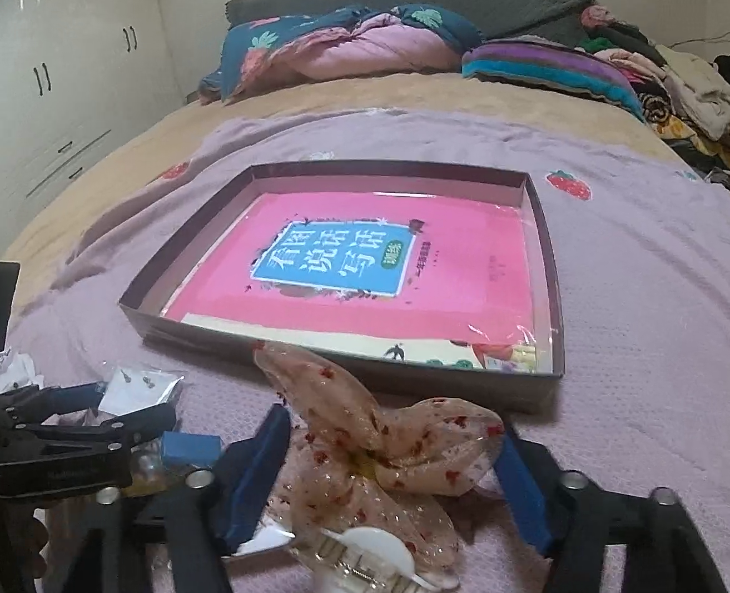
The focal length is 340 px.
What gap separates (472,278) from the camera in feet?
0.788

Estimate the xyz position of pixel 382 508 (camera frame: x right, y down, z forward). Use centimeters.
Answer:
(0.6, 7.8, 10.9)

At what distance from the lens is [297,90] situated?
100.3cm

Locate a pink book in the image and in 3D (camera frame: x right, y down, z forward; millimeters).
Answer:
(368,272), at (2, -18, 255)

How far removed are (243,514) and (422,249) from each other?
232mm

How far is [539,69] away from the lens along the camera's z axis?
783mm

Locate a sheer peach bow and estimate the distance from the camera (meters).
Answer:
(385, 449), 0.115 meters

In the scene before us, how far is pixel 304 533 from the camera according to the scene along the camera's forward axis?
11.2 cm

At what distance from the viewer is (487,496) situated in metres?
0.133

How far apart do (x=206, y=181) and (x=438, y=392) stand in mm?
412

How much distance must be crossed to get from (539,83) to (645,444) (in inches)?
42.81

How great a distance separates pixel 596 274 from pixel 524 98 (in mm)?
734

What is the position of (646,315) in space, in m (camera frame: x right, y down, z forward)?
(0.210, 0.009, 0.191)

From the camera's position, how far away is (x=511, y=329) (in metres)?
0.203

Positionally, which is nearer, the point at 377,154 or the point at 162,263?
the point at 162,263

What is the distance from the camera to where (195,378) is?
0.671 feet

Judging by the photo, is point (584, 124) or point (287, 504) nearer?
point (287, 504)

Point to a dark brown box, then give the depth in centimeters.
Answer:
(549, 272), 19.7 centimeters

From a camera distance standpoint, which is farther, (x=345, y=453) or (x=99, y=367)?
(x=99, y=367)

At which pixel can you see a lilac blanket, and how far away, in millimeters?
(640,272), 222 millimeters

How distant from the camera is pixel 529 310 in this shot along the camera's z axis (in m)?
0.212
